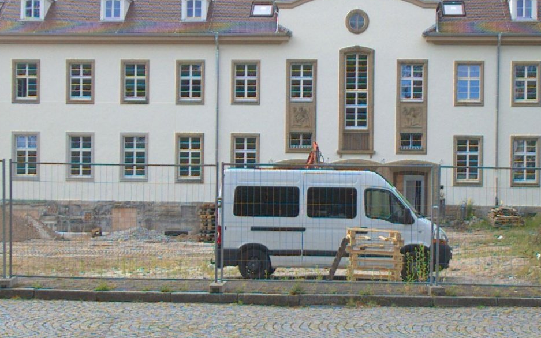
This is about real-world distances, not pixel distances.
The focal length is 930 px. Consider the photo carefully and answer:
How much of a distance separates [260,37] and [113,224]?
1230 centimetres

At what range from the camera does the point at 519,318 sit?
12210mm

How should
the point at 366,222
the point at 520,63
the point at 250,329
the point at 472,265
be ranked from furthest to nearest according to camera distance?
the point at 520,63, the point at 472,265, the point at 366,222, the point at 250,329

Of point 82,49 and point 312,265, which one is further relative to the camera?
point 82,49

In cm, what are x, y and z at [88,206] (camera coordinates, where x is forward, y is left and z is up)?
(5027, 975, -191)

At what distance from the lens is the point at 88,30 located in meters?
50.5

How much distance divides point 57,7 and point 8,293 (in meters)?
39.9

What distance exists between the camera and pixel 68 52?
166 feet

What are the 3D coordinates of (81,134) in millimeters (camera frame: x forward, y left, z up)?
(50418, 10126, 1782)

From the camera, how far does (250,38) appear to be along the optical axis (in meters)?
49.2

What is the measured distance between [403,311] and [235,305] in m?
2.52

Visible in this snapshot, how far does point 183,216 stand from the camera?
1962 inches

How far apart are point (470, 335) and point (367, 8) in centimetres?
3995

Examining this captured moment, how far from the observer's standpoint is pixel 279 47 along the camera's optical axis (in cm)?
4954

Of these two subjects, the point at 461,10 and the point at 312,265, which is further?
the point at 461,10

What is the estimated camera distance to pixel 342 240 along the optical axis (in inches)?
809

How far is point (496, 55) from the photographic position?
4839 centimetres

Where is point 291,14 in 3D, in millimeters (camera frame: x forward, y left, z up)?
(49498, -1137, 7777)

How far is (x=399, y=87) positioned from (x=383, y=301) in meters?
35.3

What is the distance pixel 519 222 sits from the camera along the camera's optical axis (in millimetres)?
40200

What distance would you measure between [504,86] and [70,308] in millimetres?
38739

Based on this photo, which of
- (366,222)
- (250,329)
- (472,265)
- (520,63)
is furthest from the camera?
(520,63)

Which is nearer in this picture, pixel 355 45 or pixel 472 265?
pixel 472 265
